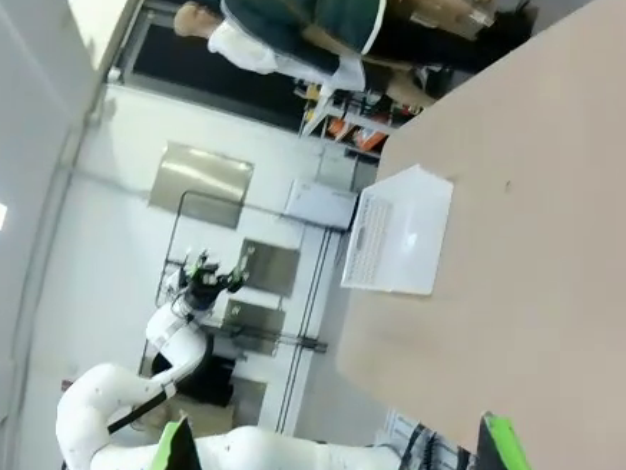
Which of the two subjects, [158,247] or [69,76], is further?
[158,247]

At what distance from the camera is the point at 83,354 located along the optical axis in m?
3.889

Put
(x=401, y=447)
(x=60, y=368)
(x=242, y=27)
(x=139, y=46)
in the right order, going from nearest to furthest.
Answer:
(x=401, y=447) < (x=242, y=27) < (x=60, y=368) < (x=139, y=46)

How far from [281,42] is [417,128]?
1191 mm

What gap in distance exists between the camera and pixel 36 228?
3.655 metres

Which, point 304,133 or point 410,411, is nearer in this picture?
point 410,411

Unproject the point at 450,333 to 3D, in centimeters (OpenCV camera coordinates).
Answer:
(20.1, 14.2, 73.4)

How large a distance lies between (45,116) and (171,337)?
2.678 meters

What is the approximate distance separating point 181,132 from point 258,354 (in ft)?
6.482

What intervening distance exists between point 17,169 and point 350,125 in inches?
88.40

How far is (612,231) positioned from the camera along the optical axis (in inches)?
18.35

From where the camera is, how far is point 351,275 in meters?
1.067

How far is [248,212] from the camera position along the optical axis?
4.325 m

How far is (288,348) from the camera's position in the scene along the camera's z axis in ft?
14.025

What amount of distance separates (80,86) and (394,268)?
3538 mm

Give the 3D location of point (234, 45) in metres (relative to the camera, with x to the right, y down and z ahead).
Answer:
(-0.374, -0.898, 2.337)

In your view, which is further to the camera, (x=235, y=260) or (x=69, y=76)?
(x=235, y=260)

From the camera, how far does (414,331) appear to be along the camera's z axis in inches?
33.49

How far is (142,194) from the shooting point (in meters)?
4.143

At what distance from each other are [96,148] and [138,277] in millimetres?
1150

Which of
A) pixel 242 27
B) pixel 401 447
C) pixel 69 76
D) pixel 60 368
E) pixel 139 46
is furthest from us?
pixel 139 46

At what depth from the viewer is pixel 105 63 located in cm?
396.6

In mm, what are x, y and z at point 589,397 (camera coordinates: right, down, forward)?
(265, 152, 433)
